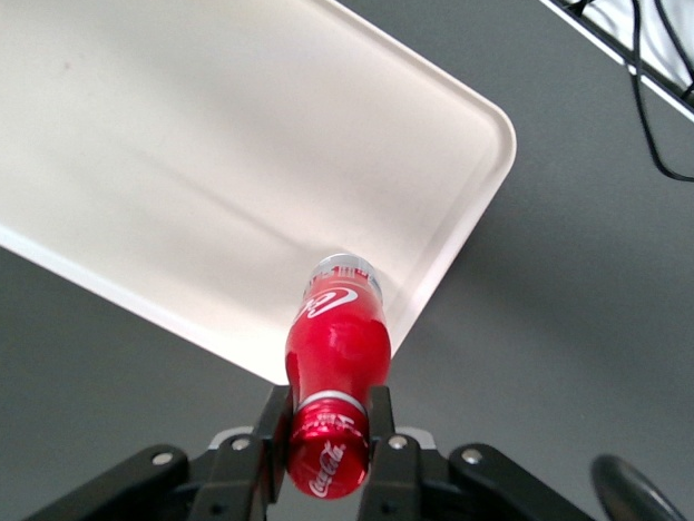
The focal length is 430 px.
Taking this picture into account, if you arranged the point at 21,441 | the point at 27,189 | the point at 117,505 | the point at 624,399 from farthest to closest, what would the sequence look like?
the point at 624,399 > the point at 21,441 > the point at 27,189 > the point at 117,505

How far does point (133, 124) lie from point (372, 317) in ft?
0.746

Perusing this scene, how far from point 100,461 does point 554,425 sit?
1.252ft

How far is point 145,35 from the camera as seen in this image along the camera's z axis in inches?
11.44

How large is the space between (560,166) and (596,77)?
68mm

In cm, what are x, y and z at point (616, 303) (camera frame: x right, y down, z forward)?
(22.1, 3.5, 34.7)

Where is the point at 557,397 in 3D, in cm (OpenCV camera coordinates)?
(18.0, 11.8, 36.1)

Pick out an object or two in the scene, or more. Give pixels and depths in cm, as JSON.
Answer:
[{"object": "tray", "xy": [212, 161], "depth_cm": 30.9}]

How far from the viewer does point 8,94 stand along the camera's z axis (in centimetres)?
29.3

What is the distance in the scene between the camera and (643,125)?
32.0cm

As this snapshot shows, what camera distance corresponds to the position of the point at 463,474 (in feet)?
0.315

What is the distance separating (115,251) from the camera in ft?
1.041

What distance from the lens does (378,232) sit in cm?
32.5

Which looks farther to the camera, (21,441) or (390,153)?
(21,441)

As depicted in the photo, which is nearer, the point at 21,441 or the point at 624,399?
the point at 21,441

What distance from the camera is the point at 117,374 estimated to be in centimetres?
33.6

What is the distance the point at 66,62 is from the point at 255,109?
130 mm

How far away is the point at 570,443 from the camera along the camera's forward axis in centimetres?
37.1
